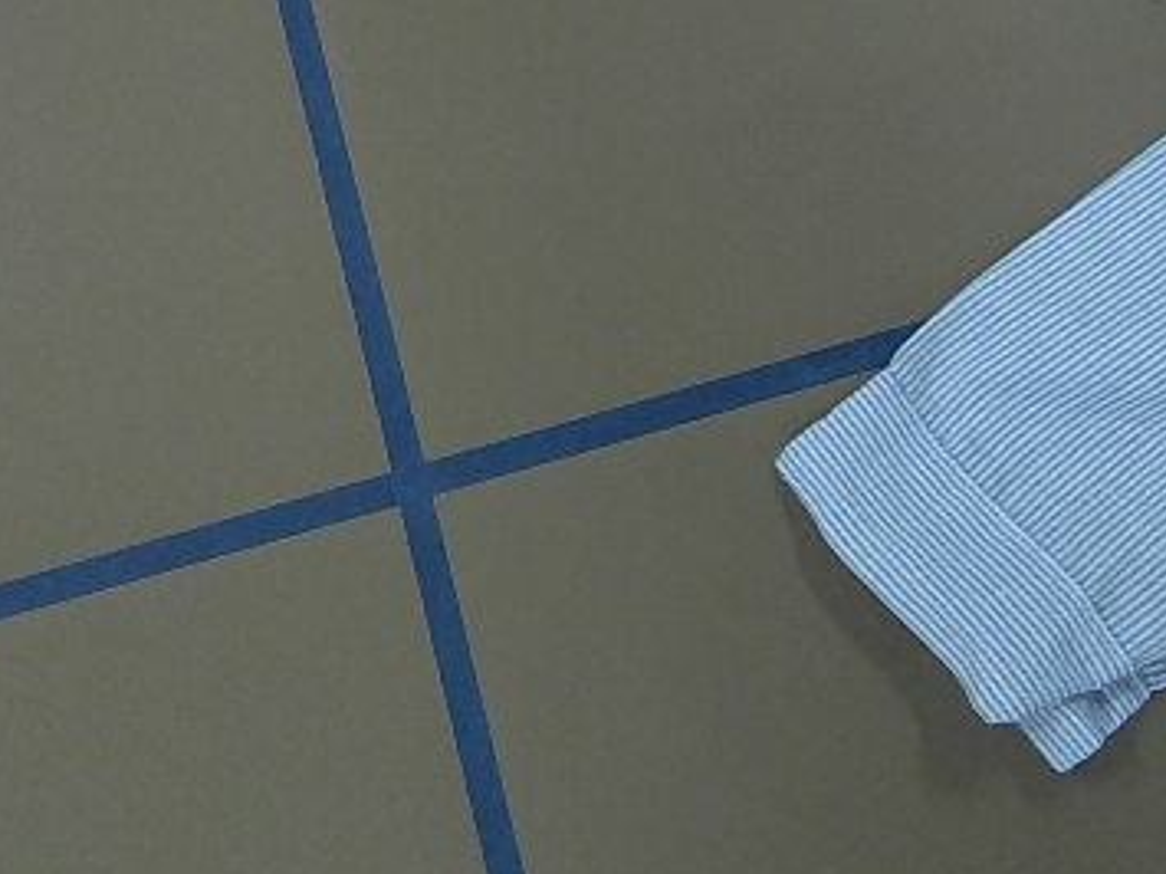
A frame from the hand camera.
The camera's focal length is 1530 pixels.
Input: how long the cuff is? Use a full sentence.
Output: Judging from the image, the cuff is about 113 millimeters long.
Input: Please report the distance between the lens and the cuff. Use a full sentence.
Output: From the look of it, the cuff is 432 millimeters from the camera.
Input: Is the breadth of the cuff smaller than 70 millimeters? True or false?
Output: True.
